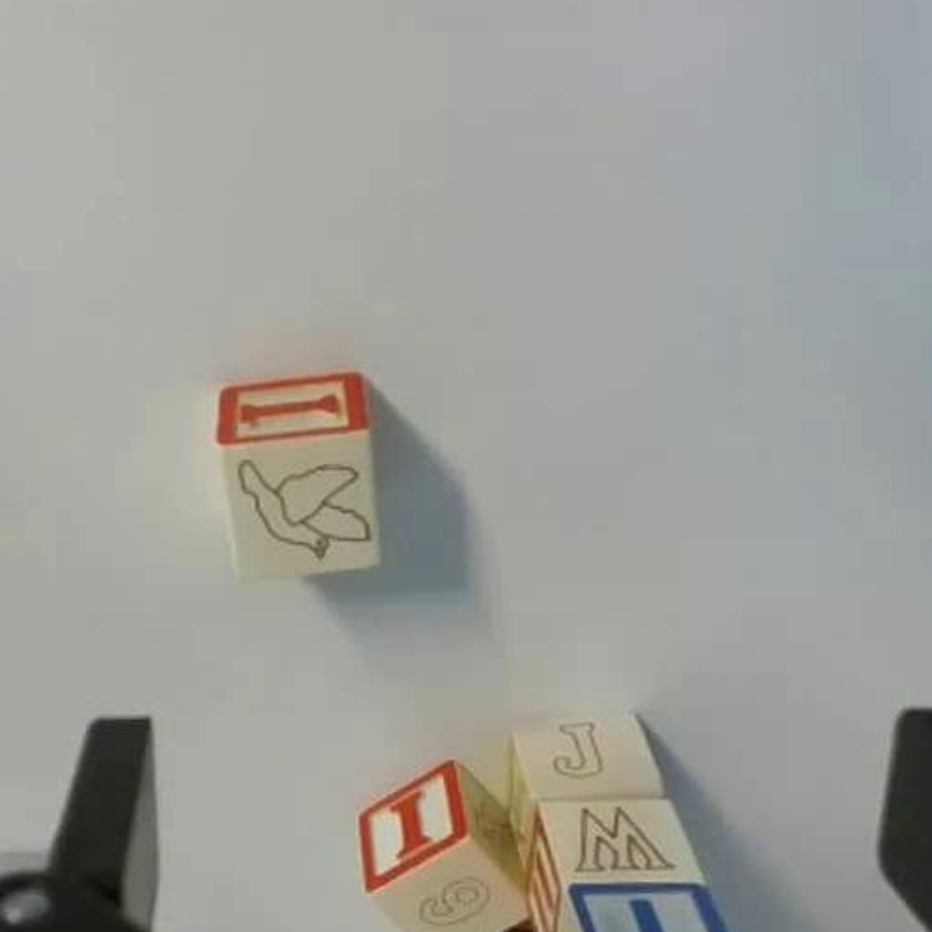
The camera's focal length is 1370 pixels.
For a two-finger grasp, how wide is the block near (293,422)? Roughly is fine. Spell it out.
three centimetres
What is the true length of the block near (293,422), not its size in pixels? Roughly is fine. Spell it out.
four centimetres
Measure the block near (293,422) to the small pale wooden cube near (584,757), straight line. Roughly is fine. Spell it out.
eleven centimetres
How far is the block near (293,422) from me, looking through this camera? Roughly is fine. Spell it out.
twenty-six centimetres
